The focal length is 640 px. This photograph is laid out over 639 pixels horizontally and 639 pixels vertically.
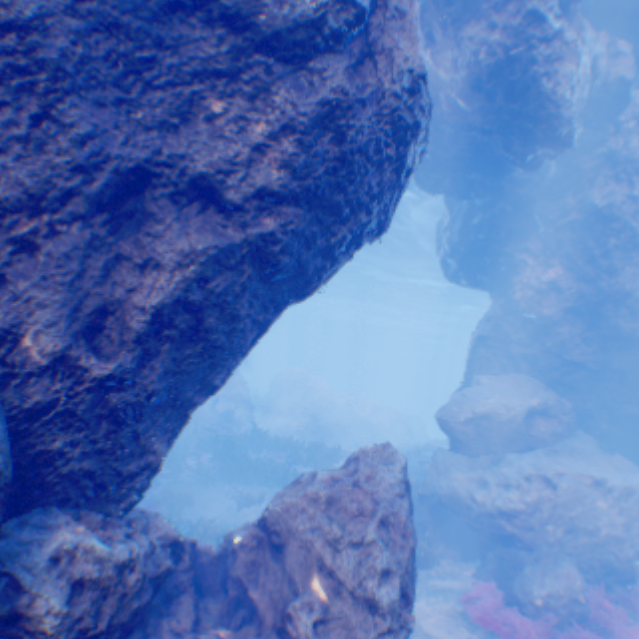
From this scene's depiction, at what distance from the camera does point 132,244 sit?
5768 mm

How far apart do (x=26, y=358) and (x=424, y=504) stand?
13286 millimetres

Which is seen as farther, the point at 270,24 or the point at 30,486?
the point at 270,24

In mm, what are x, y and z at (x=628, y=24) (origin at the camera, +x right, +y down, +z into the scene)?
(6529, -6110, 13635)

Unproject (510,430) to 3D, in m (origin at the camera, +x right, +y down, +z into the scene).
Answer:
(5.13, 3.02, 16.51)

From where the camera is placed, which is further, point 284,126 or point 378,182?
point 378,182

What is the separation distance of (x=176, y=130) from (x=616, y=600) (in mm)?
14174

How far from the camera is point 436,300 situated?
50019mm

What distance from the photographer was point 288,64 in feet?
19.8

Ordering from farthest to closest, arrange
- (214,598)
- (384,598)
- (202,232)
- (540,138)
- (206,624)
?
(540,138) → (214,598) → (206,624) → (384,598) → (202,232)

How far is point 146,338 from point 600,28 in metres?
12.9

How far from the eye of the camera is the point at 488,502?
566 inches

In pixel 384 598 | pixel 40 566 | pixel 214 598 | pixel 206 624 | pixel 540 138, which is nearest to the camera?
pixel 40 566

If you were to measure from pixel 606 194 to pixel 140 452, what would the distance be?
13383 millimetres

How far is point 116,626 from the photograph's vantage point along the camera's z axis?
5.27 m

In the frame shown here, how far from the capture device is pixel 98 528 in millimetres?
5517

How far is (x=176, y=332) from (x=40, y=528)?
6.49 feet

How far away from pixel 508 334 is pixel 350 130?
13.3 metres

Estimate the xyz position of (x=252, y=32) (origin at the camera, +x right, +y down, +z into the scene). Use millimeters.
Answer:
(-545, -2423, 5855)

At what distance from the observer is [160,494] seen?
18.4 m

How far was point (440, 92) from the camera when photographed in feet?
41.6

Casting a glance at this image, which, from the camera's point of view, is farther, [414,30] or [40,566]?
[414,30]

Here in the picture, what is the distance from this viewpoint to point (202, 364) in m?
6.54
